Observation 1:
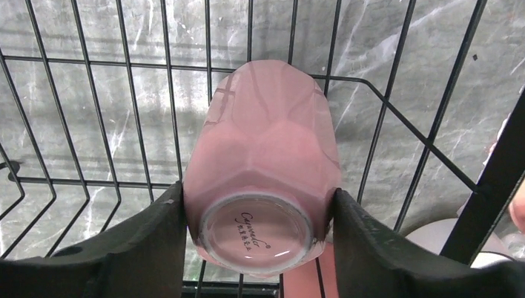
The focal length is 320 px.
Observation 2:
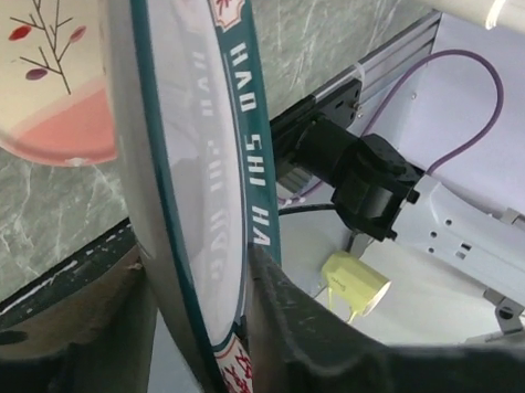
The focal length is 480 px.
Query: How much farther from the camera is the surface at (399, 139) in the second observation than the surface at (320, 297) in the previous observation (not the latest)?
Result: 58.9 centimetres.
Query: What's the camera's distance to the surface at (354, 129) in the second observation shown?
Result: 66.7 centimetres.
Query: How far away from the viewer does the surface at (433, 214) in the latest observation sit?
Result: 46.5 centimetres.
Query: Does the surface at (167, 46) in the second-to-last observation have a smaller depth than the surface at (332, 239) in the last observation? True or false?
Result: True.
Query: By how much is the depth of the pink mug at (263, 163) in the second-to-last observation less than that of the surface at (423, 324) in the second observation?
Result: 86.0 centimetres.
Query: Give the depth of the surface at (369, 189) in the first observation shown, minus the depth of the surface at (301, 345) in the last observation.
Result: 21.4 centimetres.
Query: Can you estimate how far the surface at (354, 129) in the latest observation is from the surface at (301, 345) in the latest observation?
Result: 61.7 centimetres.
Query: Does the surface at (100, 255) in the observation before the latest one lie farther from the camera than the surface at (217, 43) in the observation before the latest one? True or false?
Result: False.
